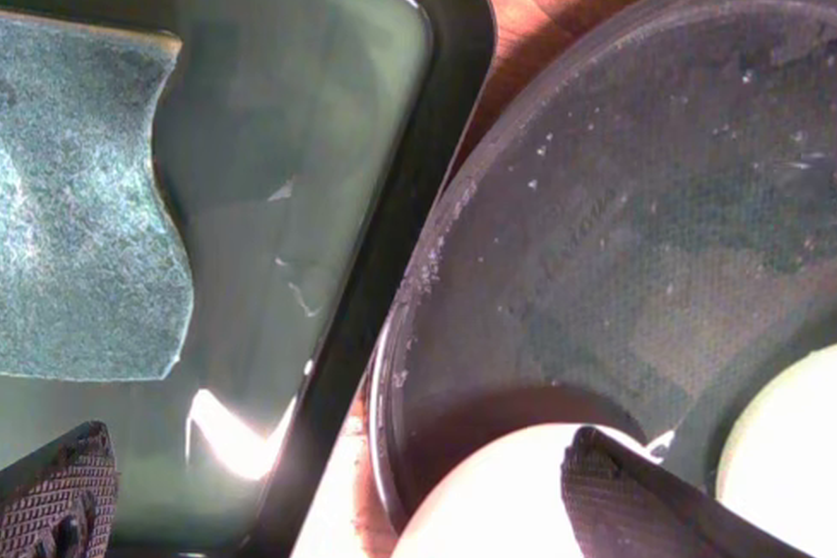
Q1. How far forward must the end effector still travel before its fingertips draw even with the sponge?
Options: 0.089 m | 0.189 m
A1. 0.089 m

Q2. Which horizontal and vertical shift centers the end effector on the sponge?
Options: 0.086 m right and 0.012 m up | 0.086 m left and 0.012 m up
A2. 0.086 m left and 0.012 m up

